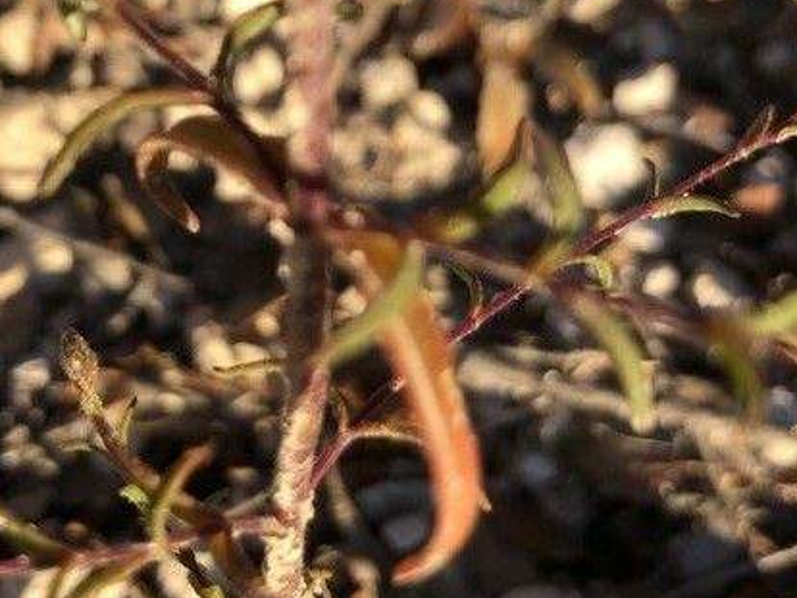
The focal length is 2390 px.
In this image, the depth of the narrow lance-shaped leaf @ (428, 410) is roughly 0.18 m.
